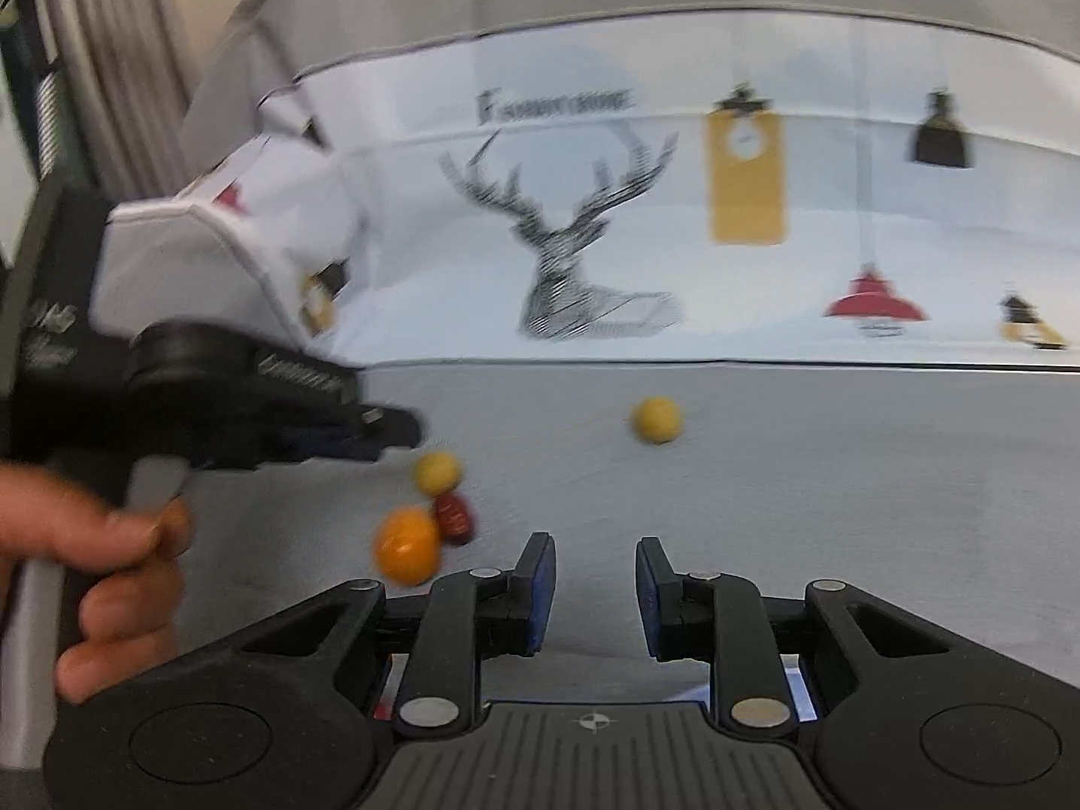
Operator: Sliding a ruler held flat across the picture from its top edge downward, which of the orange fruit @ column 407, row 542 or the small yellow-green fruit @ column 658, row 420 does the ruler reach first?
A. the small yellow-green fruit B. the orange fruit
Robot: A
Operator: Going to the orange fruit @ column 407, row 542 after the small yellow-green fruit @ column 658, row 420, would the gripper head left or right?
A. right B. left
Robot: B
Operator: Starting above the orange fruit @ column 407, row 542, does the gripper need to move right in the image to reach the small yellow-green fruit @ column 658, row 420?
A. no B. yes
Robot: B
